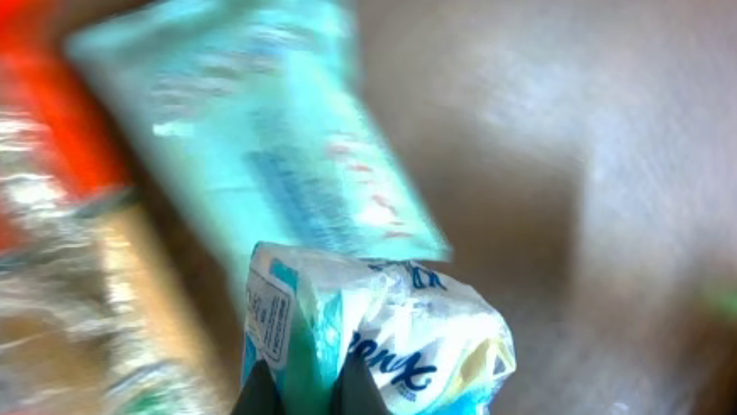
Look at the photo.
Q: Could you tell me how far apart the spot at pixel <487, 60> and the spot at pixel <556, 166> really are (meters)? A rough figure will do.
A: about 0.06 meters
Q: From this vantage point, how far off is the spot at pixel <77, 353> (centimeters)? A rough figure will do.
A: about 15 centimeters
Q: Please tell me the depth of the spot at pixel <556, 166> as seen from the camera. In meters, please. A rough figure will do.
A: about 0.27 meters
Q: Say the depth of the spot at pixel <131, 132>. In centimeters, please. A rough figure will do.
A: about 18 centimeters
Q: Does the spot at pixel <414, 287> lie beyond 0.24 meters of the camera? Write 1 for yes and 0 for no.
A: 0
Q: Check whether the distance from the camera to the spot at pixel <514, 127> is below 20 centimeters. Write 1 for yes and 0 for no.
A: 0
